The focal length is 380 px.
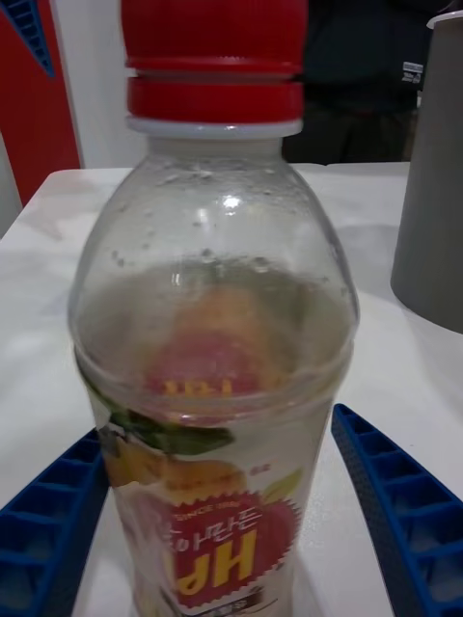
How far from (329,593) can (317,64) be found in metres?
0.96

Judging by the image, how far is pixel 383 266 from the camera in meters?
0.43

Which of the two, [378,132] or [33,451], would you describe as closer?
[33,451]

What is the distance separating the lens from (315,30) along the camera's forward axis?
31.27 inches

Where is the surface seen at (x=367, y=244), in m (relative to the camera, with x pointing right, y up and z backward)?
(0.179, 0.086, -0.486)

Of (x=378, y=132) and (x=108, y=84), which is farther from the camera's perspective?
(x=108, y=84)

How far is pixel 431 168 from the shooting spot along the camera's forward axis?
0.30m

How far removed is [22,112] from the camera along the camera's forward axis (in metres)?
1.35

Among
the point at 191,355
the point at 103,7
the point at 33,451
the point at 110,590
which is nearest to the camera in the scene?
the point at 191,355

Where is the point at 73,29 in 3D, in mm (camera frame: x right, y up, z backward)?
(-703, 1293, -1714)

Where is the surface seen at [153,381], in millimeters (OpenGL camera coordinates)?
(-13, -13, -69)

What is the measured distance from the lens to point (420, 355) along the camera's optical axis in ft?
1.00

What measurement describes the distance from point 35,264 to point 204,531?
401 millimetres

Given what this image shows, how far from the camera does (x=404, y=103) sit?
856mm

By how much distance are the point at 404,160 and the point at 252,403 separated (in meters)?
1.07

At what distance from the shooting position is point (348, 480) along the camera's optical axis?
212 mm

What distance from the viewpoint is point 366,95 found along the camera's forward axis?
2.820ft

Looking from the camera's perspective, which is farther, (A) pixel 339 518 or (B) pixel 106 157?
(B) pixel 106 157

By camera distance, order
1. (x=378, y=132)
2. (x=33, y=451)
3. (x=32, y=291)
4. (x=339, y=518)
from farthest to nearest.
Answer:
1. (x=378, y=132)
2. (x=32, y=291)
3. (x=33, y=451)
4. (x=339, y=518)

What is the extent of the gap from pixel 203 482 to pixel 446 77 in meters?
0.32

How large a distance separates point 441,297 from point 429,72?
179mm

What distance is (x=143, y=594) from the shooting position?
140 millimetres
